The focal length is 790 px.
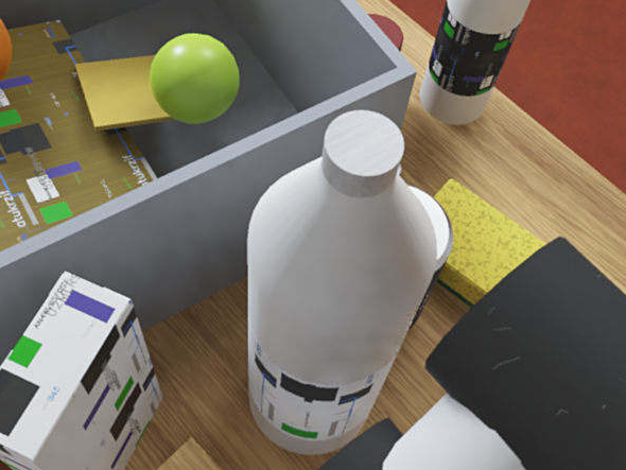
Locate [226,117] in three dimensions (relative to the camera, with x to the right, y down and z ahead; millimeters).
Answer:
(-75, -102, 676)

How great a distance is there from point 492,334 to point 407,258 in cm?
7.2

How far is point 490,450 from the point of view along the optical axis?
284mm

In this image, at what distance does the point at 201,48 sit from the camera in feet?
1.779

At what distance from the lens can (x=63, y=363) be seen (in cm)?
38.8

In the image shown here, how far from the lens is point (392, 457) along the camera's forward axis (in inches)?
12.57

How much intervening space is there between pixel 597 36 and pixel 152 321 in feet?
4.423

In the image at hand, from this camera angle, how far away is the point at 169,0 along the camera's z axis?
0.736m

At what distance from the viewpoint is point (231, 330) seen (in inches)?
23.09

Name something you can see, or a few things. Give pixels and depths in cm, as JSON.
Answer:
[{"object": "box", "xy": [71, 396], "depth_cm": 38.1}, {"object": "bottle", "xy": [484, 11], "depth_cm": 57.3}, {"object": "tile", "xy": [120, 92], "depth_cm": 59.8}]

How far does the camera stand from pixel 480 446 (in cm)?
28.6

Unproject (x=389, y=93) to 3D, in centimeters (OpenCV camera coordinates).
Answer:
(4.9, -9.0, 50.1)

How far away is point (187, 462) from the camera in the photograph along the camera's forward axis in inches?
20.06
